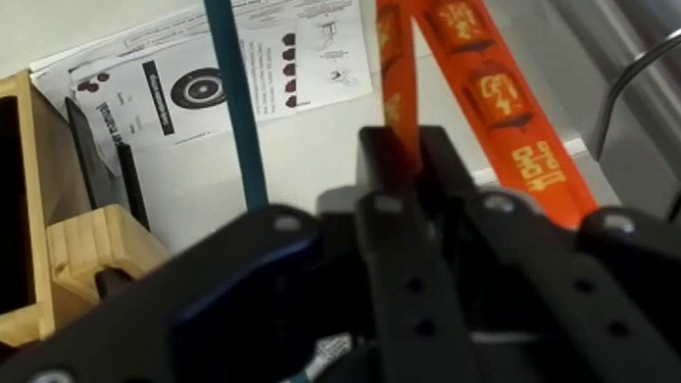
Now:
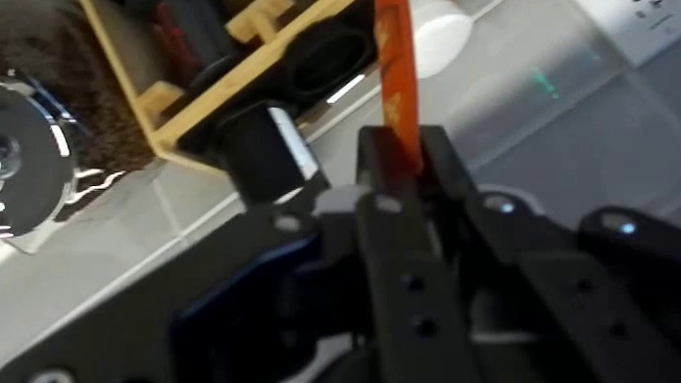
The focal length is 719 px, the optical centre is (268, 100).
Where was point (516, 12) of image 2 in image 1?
out of view
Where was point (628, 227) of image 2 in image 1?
on the gripper
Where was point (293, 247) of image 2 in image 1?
on the gripper
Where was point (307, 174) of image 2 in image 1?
out of view
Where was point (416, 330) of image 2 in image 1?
on the gripper
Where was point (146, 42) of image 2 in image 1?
out of view
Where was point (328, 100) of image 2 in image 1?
out of view
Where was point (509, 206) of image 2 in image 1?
on the gripper
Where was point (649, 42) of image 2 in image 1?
out of view
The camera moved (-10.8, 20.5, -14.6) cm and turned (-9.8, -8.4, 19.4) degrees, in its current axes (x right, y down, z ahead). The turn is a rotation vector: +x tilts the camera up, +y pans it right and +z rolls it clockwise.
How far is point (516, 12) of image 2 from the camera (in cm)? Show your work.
Same point in image 1: out of view, so can't triangulate
Depth by eye ≈ 59.6 cm
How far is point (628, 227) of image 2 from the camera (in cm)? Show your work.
Same point in image 1: it moves with the camera, so can't triangulate
Depth by eye ≈ 11.8 cm
